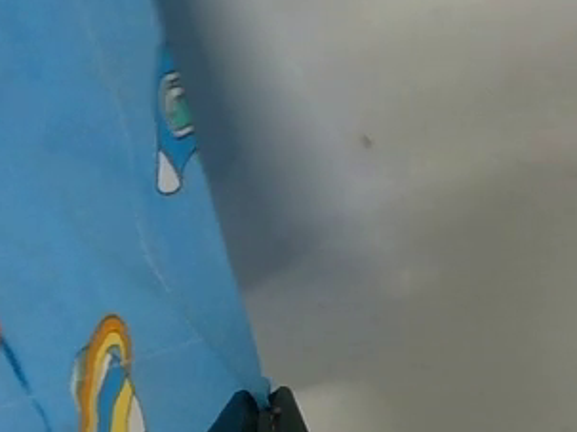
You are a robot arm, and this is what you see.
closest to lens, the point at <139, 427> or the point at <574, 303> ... The point at <574, 303>
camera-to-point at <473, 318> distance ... 18 cm
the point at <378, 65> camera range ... 16 cm
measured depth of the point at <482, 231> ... 17 cm
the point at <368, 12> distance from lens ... 16 cm
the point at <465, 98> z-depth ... 16 cm
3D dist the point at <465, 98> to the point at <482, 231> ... 3 cm
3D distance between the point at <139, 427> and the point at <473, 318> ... 11 cm
